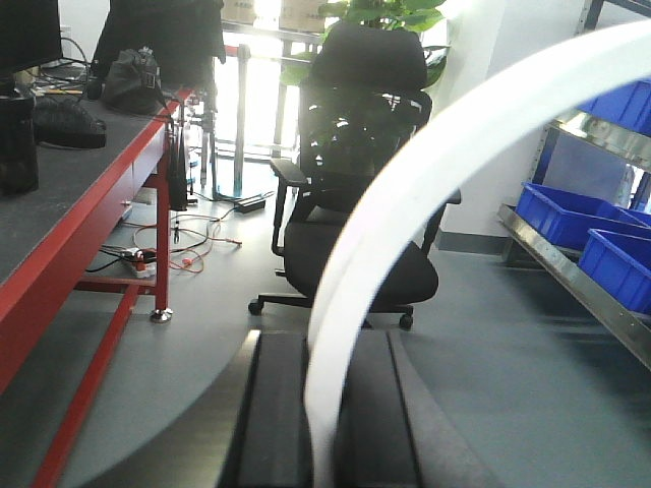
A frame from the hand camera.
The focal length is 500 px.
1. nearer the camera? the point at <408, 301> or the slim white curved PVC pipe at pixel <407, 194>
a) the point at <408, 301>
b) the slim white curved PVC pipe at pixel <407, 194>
b
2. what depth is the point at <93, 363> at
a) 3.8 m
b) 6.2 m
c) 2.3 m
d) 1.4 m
d
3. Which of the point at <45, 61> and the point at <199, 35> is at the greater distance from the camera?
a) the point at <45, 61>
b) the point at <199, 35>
b
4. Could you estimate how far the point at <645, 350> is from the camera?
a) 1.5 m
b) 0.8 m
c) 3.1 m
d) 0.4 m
a
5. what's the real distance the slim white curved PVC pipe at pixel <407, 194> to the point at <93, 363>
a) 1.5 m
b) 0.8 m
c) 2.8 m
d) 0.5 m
a
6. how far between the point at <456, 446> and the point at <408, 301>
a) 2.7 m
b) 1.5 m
b
